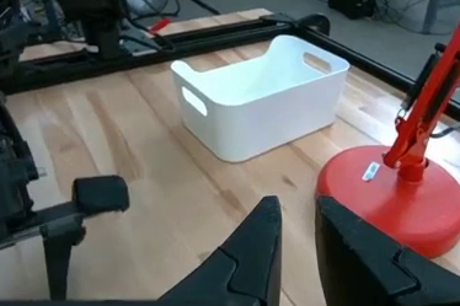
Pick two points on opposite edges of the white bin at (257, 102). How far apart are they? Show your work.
Actual size ≈ 20.5 cm
Edges: (183, 117), (345, 78)
Apparent size = √((345 − 183)² + (117 − 78)²) = 167 px
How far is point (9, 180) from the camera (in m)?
0.238
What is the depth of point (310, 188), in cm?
43.4
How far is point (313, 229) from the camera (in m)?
0.385
